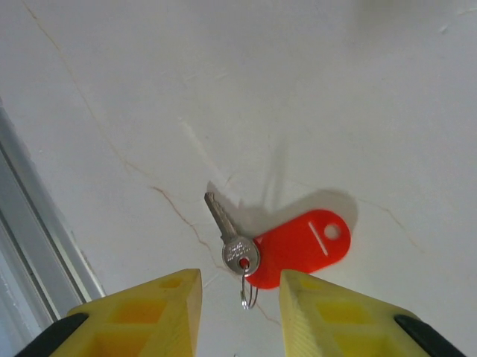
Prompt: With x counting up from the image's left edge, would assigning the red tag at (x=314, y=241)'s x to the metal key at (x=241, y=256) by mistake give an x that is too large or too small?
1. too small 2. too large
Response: 2

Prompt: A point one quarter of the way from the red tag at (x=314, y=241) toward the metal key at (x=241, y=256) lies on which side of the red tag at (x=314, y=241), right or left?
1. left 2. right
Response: 1

